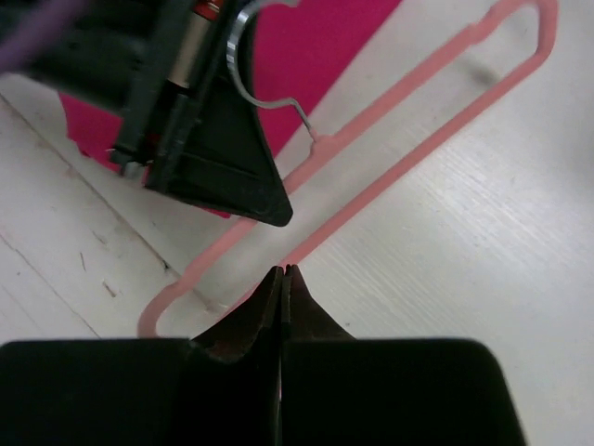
1. How far away does the spot at (129, 254) sit from the point where this was shot? Answer in cm. Return JSON.
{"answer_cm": 33.2}
2. From the camera, how far is the spot at (531, 403)? Answer in cm. Return JSON.
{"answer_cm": 29.0}
3. Depth reading at the spot at (290, 174)? Answer in cm. Return JSON.
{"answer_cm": 30.5}
4. Which is nearer to us in this shot, the spot at (395, 253) or the spot at (97, 27)? Return JSON.
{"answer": "spot at (97, 27)"}
5. The spot at (69, 95) or the spot at (539, 219): which one is farther away from the camera? Return JSON.
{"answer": "spot at (539, 219)"}
6. Could you tell me how far apart the spot at (129, 254) and the spot at (531, 403) really are? Answer in cm. Return JSON.
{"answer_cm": 36.2}
